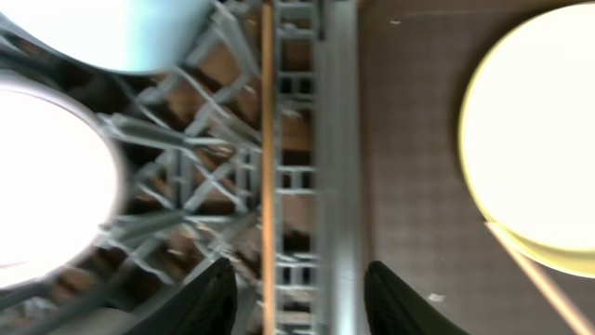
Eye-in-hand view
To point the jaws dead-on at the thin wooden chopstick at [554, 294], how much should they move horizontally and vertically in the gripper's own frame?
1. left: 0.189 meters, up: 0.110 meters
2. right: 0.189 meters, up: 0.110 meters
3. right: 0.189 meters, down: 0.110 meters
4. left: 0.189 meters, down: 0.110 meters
3
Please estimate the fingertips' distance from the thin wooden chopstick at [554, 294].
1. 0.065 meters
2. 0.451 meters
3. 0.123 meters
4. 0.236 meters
4
